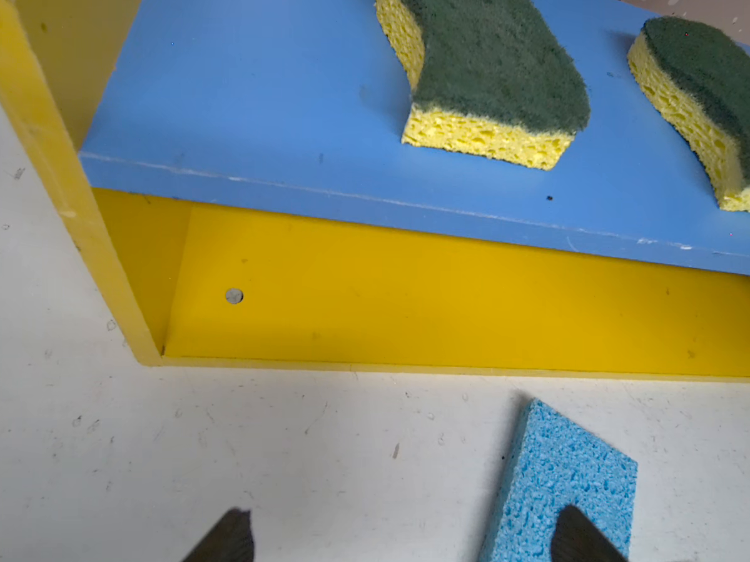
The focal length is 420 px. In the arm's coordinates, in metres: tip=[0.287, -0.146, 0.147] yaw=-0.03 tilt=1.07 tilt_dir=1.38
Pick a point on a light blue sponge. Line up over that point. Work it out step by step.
Light blue sponge: at (568, 476)
Where the gripper would land: (311, 558)
Gap right in the picture ≈ 0.144 m
Gap up in the picture ≈ 0.038 m
Picture right, in the arm's axes = (cos(yaw), sin(yaw)) = (cos(-0.03), sin(-0.03)) = (1.000, -0.030)
Picture up, in the arm's axes = (-sin(yaw), cos(yaw)) = (0.030, 1.000)
Move = gap right * picture right + gap up * picture up = 0.144 * (1.000, -0.030) + 0.038 * (0.030, 1.000) = (0.145, 0.034) m
Goal = tip + move = (0.287, -0.146) + (0.145, 0.034) = (0.432, -0.112) m
Length of the move = sqrt(0.145^2 + 0.034^2) = 0.149 m
Lined up already (within 0.02 m)? 0.149 >= 0.02, so no
